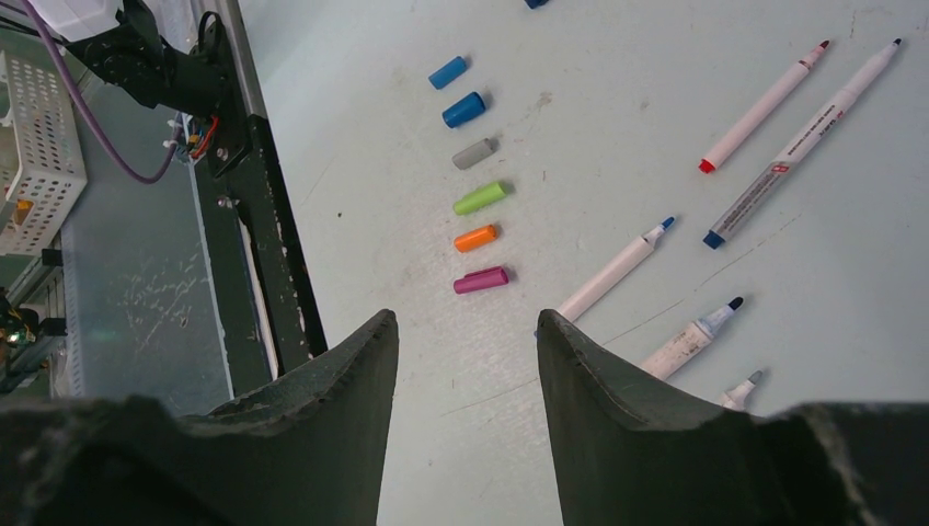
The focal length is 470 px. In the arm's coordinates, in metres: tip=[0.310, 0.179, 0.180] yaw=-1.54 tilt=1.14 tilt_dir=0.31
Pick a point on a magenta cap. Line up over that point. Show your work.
Magenta cap: pixel (489, 278)
Where the gripper would land: (612, 333)
Offset right in the image ≈ -0.081 m
Offset up in the image ≈ 0.041 m
Image right, in the arm's axes = (cos(yaw), sin(yaw)) = (cos(-1.54), sin(-1.54)) = (0.031, -1.000)
Image up, in the arm's axes = (-sin(yaw), cos(yaw)) = (1.000, 0.031)
Move = offset right × image right + offset up × image up = -0.081 × (0.031, -1.000) + 0.041 × (1.000, 0.031) = (0.038, 0.082) m
New position = tip + move = (0.310, 0.179) + (0.038, 0.082) = (0.348, 0.261) m
Distance to move = √(0.038² + 0.082²) = 0.090 m
Already lined up (within 0.02 m)? 0.090 ≥ 0.02, so no
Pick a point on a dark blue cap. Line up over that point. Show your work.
Dark blue cap: pixel (469, 106)
Where the gripper would land: (612, 333)
Offset right in the image ≈ -0.091 m
Offset up in the image ≈ 0.171 m
Image right, in the arm's axes = (cos(yaw), sin(yaw)) = (cos(-1.54), sin(-1.54)) = (0.031, -1.000)
Image up, in the arm's axes = (-sin(yaw), cos(yaw)) = (1.000, 0.031)
Move = offset right × image right + offset up × image up = -0.091 × (0.031, -1.000) + 0.171 × (1.000, 0.031) = (0.168, 0.096) m
New position = tip + move = (0.310, 0.179) + (0.168, 0.096) = (0.478, 0.275) m
Distance to move = √(0.168² + 0.096²) = 0.193 m
Already lined up (within 0.02 m)? 0.193 ≥ 0.02, so no
